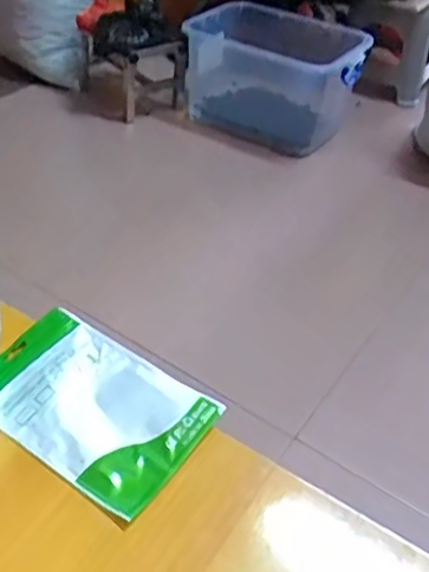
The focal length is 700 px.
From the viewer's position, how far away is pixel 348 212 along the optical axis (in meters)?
1.691

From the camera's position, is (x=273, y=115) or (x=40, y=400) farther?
(x=273, y=115)

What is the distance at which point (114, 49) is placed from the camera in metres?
1.652

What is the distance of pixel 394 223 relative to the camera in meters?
1.612

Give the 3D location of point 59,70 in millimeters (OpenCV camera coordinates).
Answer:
(-398, -555, 1733)

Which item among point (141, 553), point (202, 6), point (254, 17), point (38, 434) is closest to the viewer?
point (141, 553)

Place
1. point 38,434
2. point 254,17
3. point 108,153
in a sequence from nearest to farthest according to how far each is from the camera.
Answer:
point 38,434
point 254,17
point 108,153

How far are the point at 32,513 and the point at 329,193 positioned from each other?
1346 mm

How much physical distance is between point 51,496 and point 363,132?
1.355m

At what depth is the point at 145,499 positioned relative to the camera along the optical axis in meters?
0.487

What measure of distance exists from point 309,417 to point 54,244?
0.834 metres

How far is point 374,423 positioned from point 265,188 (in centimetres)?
67.4

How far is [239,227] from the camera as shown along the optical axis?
1823 millimetres

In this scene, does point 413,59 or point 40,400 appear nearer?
point 40,400

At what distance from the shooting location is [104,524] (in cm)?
47.2

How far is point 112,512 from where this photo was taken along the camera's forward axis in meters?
0.476

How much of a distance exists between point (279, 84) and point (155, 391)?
122.4cm

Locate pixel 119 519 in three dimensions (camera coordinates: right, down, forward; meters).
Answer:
(-0.063, 0.153, 0.473)

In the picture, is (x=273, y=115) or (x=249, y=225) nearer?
(x=273, y=115)

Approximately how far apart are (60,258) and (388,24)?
1.086 meters

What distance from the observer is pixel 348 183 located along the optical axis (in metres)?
1.668

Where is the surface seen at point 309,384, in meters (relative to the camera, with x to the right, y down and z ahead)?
(0.248, 0.258, 1.888)

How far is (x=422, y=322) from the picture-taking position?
1591mm
